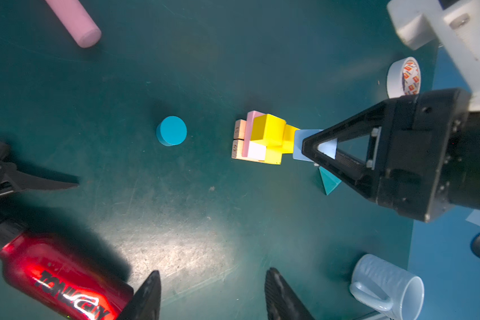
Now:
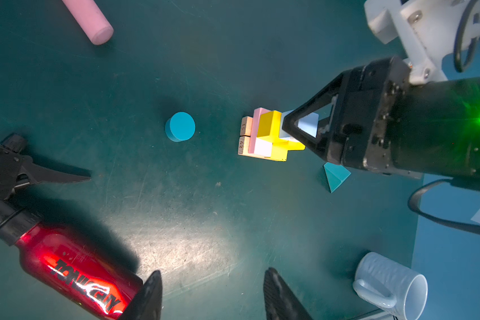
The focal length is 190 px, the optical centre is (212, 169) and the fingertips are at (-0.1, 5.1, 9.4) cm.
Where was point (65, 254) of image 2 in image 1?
[51, 264]
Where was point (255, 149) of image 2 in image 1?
[248, 152]
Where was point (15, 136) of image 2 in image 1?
out of view
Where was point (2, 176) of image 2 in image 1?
out of view
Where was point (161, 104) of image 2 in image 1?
[152, 107]
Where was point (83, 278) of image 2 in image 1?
[70, 289]
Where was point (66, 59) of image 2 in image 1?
[52, 62]
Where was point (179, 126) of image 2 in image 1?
[170, 130]
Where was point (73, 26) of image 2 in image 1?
[59, 29]
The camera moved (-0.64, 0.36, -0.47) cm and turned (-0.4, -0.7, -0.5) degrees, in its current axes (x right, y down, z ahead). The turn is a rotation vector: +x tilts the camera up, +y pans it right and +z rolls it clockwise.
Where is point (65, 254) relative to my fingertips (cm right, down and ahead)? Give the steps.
In image 1: (51, 264)
Lens distortion: small, but non-square pixels can throw off triangulation
Depth: about 17.4 cm
Right of the camera: about -13.5 cm
Down from the camera: about 7.1 cm
Offset = (right, down, depth) - fingertips = (-13.5, 7.1, 17.4) - (-0.1, 5.1, 9.4) = (-13.4, 2.0, 8.0) cm
Would the fingertips close on that exact spot? no
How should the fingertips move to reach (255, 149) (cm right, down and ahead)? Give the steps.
In image 1: (248, 152)
Lens distortion: small
Without the rotation = (248, 152) rotated by (0.4, 0.7, 0.5) degrees = (251, 151)
Disparity in x = 251 - 255 = -4 px, too small to triangulate
Depth: about 26.1 cm
Right of the camera: about 5.8 cm
Down from the camera: about -2.6 cm
Offset = (right, down, depth) - fingertips = (5.8, -2.6, 26.1) - (-0.1, 5.1, 9.4) = (5.9, -7.7, 16.7) cm
Would the fingertips close on that exact spot? no
